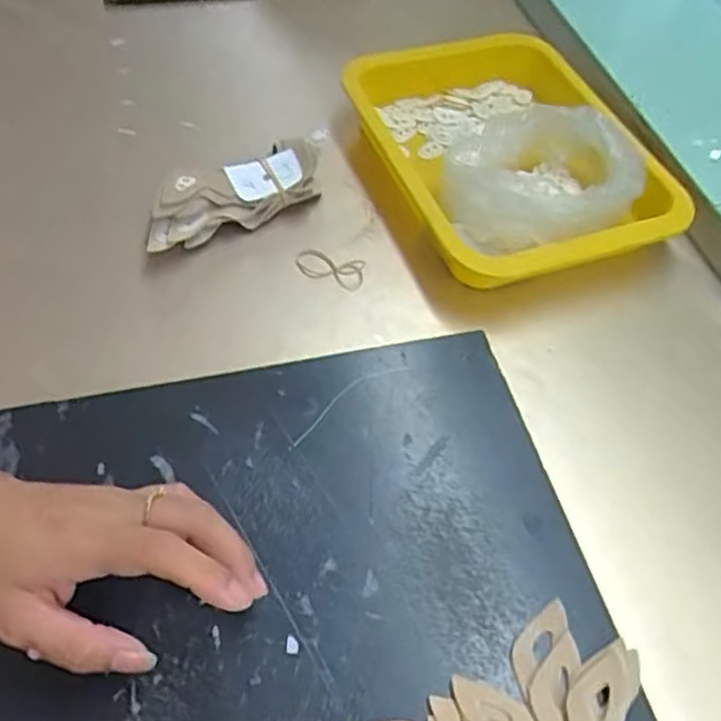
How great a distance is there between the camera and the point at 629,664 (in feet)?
1.084

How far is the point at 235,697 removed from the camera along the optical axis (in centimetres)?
31.3

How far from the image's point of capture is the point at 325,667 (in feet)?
1.061

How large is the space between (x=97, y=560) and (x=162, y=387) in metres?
0.139

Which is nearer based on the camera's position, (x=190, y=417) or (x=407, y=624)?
(x=407, y=624)

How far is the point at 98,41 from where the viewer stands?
0.623 meters

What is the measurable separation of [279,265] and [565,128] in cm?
24.0

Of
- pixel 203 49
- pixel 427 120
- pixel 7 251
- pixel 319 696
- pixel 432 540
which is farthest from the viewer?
pixel 203 49

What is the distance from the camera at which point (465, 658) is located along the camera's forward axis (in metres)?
0.330

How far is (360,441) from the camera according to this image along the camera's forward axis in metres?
0.392

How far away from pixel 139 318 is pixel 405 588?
0.246 m

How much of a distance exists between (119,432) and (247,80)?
19.02 inches

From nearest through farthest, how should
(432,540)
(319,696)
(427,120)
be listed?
(319,696)
(432,540)
(427,120)

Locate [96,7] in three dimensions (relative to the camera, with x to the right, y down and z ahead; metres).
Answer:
(-0.250, -0.335, 0.654)

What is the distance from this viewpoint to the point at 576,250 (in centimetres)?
47.6

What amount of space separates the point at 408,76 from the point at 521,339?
11.39 inches

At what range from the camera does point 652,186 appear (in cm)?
49.3

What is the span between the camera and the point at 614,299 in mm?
490

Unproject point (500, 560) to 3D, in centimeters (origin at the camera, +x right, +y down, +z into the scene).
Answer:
(7.3, 10.4, 35.9)

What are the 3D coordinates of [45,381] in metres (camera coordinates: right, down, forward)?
(-0.195, 0.013, 0.428)

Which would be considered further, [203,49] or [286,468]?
[203,49]

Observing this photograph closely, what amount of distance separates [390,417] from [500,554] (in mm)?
97

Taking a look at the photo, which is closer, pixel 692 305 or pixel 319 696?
pixel 319 696
